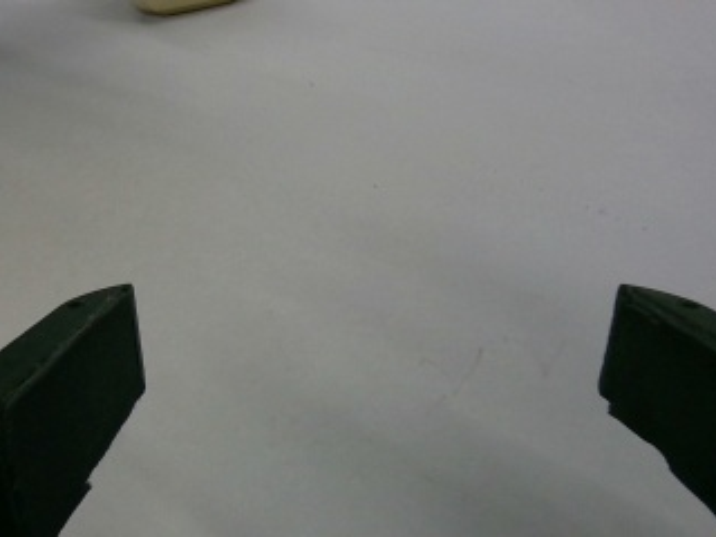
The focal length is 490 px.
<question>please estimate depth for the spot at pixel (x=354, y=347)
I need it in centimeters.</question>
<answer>Approximately 14.5 centimeters.</answer>
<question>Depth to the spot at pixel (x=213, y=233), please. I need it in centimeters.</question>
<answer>About 17.6 centimeters.</answer>
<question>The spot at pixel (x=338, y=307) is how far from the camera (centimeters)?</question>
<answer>The spot at pixel (x=338, y=307) sits about 15.4 centimeters away.</answer>
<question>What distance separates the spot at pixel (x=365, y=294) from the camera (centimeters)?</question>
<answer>Roughly 15.8 centimeters.</answer>
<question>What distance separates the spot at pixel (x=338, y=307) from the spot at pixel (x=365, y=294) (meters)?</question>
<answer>Approximately 0.010 meters.</answer>
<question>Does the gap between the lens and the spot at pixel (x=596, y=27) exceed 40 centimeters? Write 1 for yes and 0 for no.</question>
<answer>0</answer>
